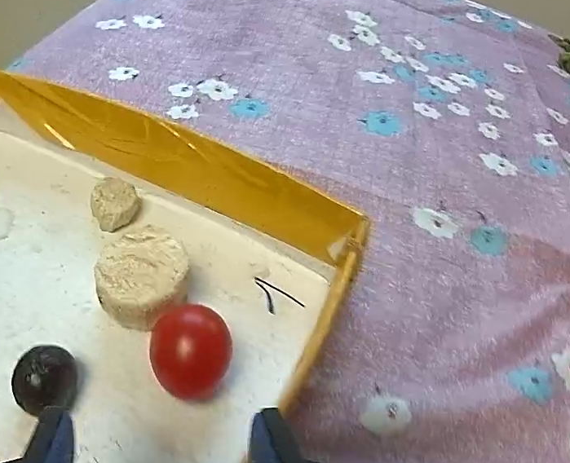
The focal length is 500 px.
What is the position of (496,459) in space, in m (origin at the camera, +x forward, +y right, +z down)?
(0.170, 0.088, 0.083)

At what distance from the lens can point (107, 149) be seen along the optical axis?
0.748ft

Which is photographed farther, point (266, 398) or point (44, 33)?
point (44, 33)

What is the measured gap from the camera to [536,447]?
0.174 m

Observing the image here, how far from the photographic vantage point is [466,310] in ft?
0.719

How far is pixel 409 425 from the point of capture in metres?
0.170

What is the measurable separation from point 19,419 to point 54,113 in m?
0.152

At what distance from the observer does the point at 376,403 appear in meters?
0.174

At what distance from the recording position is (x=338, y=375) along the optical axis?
187 millimetres

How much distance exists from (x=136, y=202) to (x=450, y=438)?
0.538 ft

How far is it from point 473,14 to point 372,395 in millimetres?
485

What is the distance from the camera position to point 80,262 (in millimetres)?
200

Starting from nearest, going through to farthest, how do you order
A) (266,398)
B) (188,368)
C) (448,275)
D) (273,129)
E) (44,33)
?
1. (188,368)
2. (266,398)
3. (448,275)
4. (273,129)
5. (44,33)

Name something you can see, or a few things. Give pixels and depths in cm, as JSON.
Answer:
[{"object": "tomato", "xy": [190, 350], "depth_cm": 15.4}, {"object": "purple floral cloth", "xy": [527, 236], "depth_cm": 25.9}, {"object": "dark fruit", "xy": [43, 379], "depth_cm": 14.3}]

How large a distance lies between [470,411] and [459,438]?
0.037ft

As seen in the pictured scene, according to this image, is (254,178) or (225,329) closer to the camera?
(225,329)

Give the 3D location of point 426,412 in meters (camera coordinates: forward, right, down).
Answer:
(0.175, 0.056, 0.064)

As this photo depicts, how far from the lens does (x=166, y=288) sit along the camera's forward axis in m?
0.169
